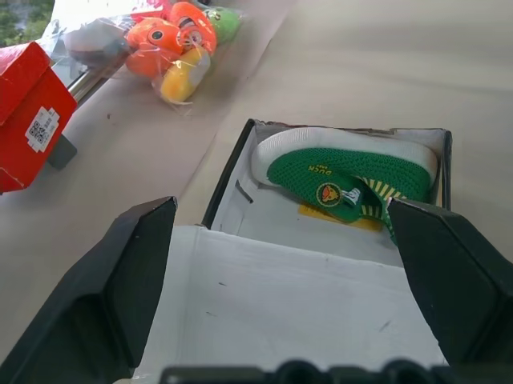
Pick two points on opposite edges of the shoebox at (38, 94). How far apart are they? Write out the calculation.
Physical size ≈ 13.8 cm
Endpoints: (38, 45), (38, 171)
Size in the image = 171 - 45 = 126 px
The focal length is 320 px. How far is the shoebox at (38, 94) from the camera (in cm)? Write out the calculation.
Depth = focal length * physical size / size in the image = 320 * 13.8 / 126 = 35.0 cm
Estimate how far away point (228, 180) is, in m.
0.300
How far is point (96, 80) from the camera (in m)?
0.445
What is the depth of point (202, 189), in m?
0.333
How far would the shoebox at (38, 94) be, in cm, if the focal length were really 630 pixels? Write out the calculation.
Depth = focal length * physical size / size in the image = 630 * 13.8 / 126 = 69.0 cm
